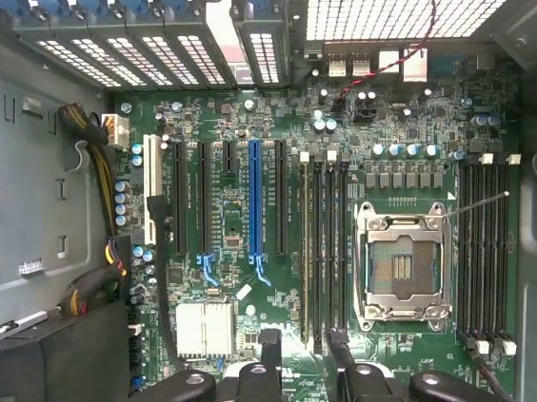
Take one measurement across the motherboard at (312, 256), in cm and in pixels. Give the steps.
True size ≈ 31.1 cm
Edge pixels: (133, 274), (516, 236)
Apparent size = √((516 − 133)² + (274 − 236)²) = 385 px
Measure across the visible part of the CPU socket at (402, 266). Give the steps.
True size ≈ 8.4 cm
Edge pixels: (402, 215), (402, 320)
Apparent size = 320 − 215 = 105 px
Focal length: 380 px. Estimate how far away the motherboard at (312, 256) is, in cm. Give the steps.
Depth = focal length × true size / apparent size = 380 × 31.1 / 385 = 30.7 cm
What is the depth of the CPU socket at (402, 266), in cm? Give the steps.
Depth = focal length × true size / apparent size = 380 × 8.4 / 105 = 30.4 cm
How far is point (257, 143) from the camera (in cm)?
29.3
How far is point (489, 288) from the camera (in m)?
0.29
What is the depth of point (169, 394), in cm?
8.9
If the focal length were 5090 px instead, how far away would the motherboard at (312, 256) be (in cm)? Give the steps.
Depth = focal length × true size / apparent size = 5090 × 31.1 / 385 = 411.2 cm
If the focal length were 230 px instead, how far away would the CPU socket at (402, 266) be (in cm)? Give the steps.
Depth = focal length × true size / apparent size = 230 × 8.4 / 105 = 18.4 cm
